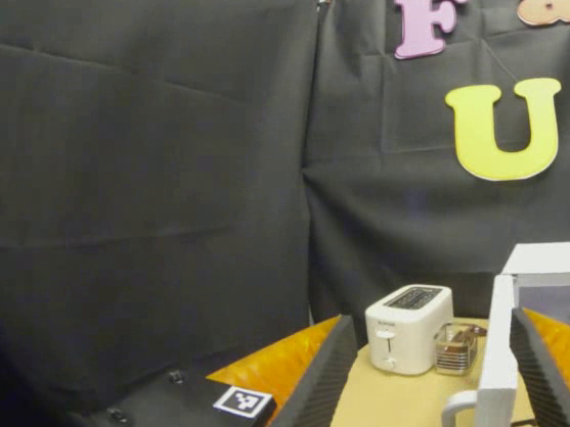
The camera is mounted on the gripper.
**Question:** Estimate the distance from the camera to the surface at (427,15). A rough figure will do.
**Answer:** 91 cm

**Question:** What is the depth value of the surface at (219,99)? A rough figure will do.
**Answer:** 90 cm

**Question:** From this vantage point, how far off is the surface at (240,265)? A rough figure will do.
**Answer:** 94 cm

**Question:** What distance is the surface at (401,383) from the camera at? A rough figure will do.
**Answer:** 59 cm

**Question:** How far is the surface at (219,99) located from the surface at (427,15)? A rough figure will do.
**Answer:** 81 cm

**Question:** What distance separates the surface at (240,265) from the surface at (401,383)? A rough figure will do.
**Answer:** 55 cm

**Question:** How far away from the viewer does the surface at (546,359) sit? A rough figure will do.
**Answer:** 8 cm

